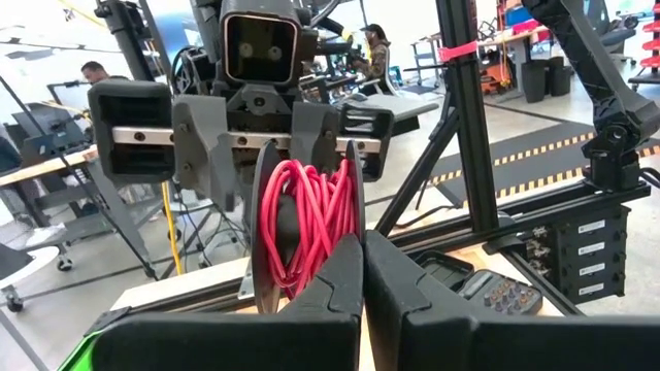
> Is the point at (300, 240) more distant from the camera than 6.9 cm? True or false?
true
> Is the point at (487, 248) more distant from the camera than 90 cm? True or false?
false
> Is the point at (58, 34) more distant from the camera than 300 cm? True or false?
true
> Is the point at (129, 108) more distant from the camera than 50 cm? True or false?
false
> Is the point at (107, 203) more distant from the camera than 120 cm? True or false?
true
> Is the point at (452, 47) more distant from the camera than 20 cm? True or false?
true
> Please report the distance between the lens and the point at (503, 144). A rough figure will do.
Roughly 288 cm from the viewpoint.
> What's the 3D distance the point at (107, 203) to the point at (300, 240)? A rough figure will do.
Straight line: 274 cm.
